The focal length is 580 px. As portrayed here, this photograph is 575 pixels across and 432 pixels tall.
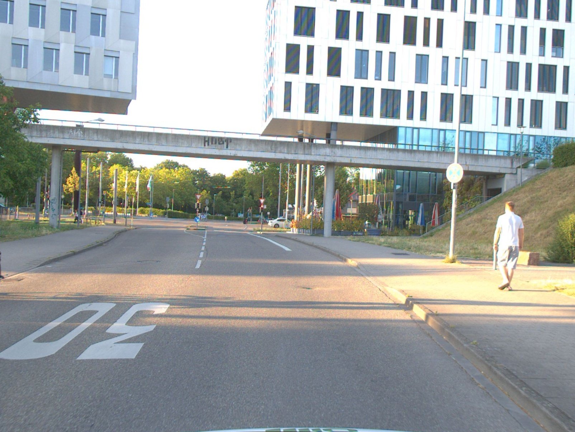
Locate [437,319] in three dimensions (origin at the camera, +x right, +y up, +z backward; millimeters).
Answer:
(2154, -1410, -8346)

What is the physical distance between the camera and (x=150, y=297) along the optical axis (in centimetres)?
1058

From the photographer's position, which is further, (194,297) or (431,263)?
(431,263)

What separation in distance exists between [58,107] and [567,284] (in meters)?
59.8

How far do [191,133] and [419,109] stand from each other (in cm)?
2504

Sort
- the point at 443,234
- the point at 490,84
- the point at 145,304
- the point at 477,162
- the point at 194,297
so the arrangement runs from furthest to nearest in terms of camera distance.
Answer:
the point at 490,84, the point at 477,162, the point at 443,234, the point at 194,297, the point at 145,304

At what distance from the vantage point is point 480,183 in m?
49.5

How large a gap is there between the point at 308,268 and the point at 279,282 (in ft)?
12.8

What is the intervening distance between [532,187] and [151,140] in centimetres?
2728

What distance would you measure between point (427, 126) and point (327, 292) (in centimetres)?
4808

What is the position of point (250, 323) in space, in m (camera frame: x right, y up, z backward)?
(-0.53, -1.46, -8.34)

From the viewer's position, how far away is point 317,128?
60803mm

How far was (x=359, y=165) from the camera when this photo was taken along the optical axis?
46.8m

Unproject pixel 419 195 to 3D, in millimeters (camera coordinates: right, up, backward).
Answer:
(12967, 1945, -57164)

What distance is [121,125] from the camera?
42271 mm

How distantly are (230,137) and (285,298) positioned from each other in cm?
3689

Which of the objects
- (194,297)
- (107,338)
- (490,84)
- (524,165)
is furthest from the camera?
(490,84)

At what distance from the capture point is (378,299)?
427 inches

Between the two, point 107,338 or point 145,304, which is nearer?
point 107,338

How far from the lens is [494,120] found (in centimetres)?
5853

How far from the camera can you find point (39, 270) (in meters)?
15.2

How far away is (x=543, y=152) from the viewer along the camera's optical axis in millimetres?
46728

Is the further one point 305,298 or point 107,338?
point 305,298
